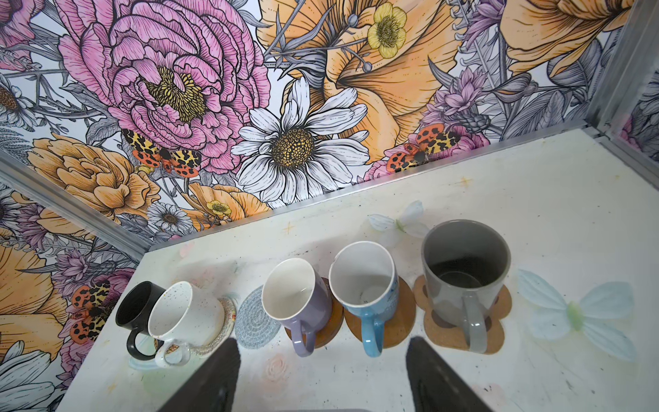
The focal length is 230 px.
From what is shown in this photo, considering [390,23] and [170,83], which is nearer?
[390,23]

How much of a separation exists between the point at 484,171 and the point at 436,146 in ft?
0.352

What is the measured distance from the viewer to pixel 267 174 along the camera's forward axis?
0.556 metres

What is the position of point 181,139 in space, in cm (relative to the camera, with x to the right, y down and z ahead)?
(-30.3, -15.7, 49.5)

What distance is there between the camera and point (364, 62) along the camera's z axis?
0.383 m

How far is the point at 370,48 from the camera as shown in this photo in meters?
0.369

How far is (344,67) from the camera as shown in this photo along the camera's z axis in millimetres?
389

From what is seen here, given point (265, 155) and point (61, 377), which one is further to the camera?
point (61, 377)

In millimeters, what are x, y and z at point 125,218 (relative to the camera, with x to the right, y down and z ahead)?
(-591, 0, 691)

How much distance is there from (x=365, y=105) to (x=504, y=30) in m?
0.222

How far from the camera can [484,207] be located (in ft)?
1.284

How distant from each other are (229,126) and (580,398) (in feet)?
2.022

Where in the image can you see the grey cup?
[463, 271]

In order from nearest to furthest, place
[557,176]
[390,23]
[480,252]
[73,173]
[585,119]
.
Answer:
[480,252], [390,23], [557,176], [585,119], [73,173]

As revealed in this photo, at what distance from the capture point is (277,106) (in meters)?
0.438

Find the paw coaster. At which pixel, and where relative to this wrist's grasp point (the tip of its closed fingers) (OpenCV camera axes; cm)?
(495, 339), offset (21.3, 8.8, 18.8)

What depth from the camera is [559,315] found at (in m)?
0.277

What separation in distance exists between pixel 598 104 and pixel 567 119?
0.040 meters

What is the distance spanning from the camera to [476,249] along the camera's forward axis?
274 mm
